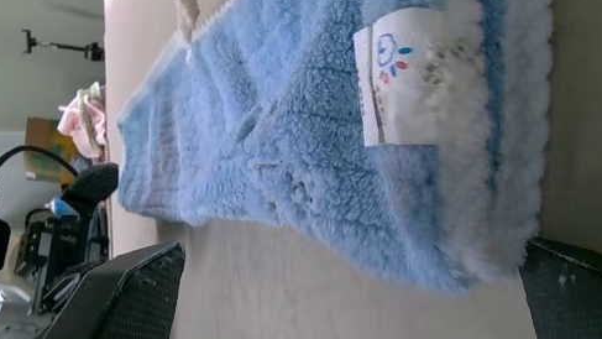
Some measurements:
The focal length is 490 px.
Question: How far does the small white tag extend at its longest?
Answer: approx. 24 mm

